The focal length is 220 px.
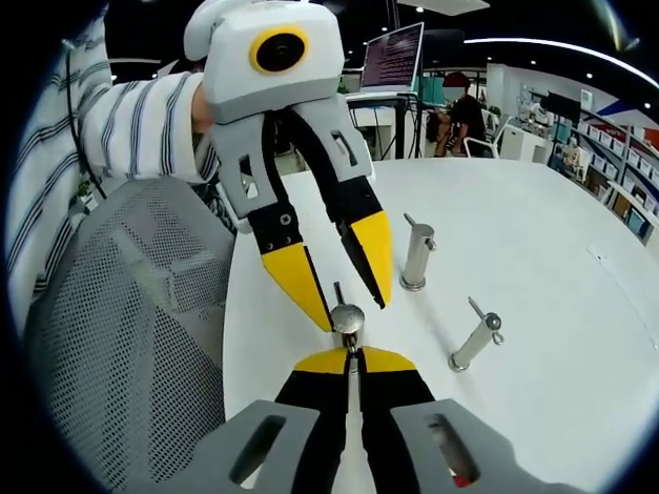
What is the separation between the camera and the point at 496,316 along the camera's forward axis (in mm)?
97

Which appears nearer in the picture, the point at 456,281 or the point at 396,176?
the point at 456,281

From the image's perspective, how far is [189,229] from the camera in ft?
0.79

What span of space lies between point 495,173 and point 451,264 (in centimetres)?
42.4

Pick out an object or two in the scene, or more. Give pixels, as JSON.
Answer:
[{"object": "thin cotter pin", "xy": [350, 349]}, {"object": "person", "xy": [459, 112]}]

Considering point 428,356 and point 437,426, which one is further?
point 428,356

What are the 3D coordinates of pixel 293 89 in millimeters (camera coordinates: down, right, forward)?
(-84, -20, 96)

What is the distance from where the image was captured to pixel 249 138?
10.5cm

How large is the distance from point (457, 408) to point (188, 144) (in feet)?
0.68

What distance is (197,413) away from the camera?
12.6 cm

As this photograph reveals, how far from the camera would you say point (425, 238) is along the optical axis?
0.16 metres

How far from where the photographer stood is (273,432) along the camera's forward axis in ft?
0.15

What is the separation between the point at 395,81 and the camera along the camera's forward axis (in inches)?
19.70

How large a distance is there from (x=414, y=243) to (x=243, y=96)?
159 millimetres

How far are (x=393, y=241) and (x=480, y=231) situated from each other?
0.438ft

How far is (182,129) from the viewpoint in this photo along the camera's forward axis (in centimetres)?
12.1

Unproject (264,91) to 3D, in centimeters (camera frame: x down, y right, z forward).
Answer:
(-7.8, -3.4, 8.9)

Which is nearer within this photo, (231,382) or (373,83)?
(231,382)
